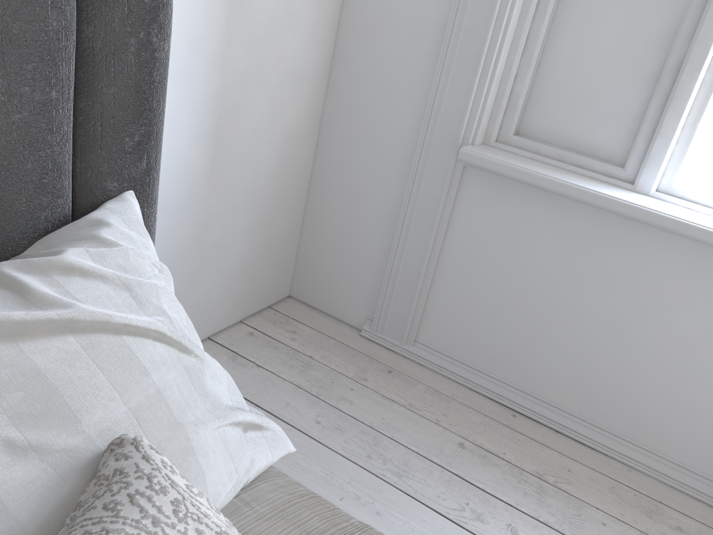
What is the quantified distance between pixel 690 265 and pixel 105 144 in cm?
162

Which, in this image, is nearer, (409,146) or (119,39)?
(119,39)

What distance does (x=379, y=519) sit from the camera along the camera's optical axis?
1584 millimetres

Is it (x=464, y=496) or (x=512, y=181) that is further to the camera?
(x=512, y=181)

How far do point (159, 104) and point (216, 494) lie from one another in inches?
22.1

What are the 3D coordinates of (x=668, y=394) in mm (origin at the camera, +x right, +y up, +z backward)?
(969, -401, -1916)

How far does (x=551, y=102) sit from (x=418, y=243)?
64 centimetres

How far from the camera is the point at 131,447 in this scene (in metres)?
0.64

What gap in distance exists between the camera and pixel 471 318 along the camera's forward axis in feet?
7.17

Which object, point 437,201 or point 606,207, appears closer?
point 606,207

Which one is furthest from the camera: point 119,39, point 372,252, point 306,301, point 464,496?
point 306,301

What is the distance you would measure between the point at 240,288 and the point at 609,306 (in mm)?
1252

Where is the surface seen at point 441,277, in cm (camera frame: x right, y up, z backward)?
(30, -4, -220)

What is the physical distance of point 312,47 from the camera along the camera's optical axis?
6.77ft

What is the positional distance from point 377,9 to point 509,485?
5.13 ft

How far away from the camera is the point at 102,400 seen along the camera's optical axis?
2.25 ft

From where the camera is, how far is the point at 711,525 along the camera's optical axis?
1821mm

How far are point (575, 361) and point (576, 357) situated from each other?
0.01m

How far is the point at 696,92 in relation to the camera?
1735mm

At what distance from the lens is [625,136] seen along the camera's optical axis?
1.92 m

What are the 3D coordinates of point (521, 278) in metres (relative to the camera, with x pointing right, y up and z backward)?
(0.55, -0.05, -2.06)

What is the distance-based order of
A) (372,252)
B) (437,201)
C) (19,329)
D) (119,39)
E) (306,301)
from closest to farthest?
(19,329), (119,39), (437,201), (372,252), (306,301)

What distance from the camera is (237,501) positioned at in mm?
869
